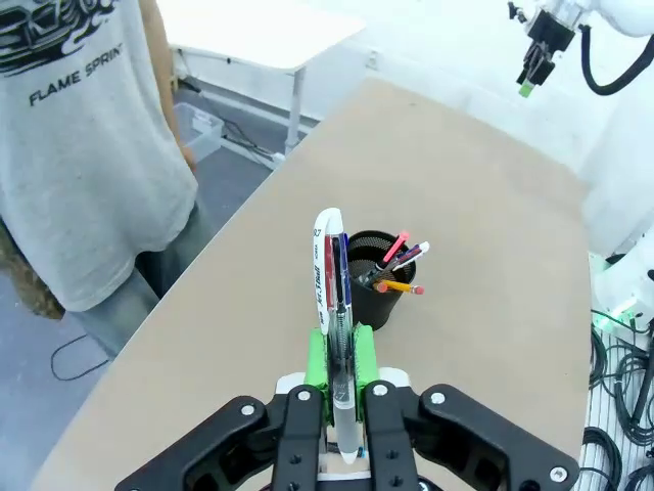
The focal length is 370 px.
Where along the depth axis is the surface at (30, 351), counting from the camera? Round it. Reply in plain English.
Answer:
The distance between the lens and the surface at (30, 351) is 44 inches.
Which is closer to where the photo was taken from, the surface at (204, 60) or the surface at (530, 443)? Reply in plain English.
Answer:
For the surface at (204, 60) versus the surface at (530, 443), closer to the camera is the surface at (530, 443).
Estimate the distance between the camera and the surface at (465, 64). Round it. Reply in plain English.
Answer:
The surface at (465, 64) has a depth from the camera of 61 inches.
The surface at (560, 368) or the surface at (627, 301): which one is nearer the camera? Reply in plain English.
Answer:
Checking the surface at (560, 368) against the surface at (627, 301), the one with less depth is the surface at (560, 368).
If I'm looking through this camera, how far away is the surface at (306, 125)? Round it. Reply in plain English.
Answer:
From the lens, the surface at (306, 125) is about 83 inches away.
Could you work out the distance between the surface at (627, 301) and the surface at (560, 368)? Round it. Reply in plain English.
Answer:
Going straight from the surface at (627, 301) to the surface at (560, 368) covers 15 inches.
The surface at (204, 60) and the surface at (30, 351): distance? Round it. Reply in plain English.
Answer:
distance from the surface at (204, 60) to the surface at (30, 351) is roughly 77 inches
